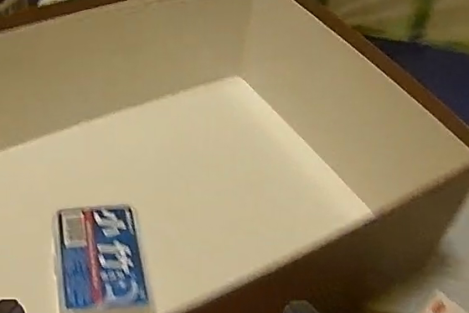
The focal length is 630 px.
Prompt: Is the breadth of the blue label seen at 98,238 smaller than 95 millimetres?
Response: Yes.

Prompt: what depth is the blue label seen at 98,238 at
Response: Estimated at 385 millimetres.

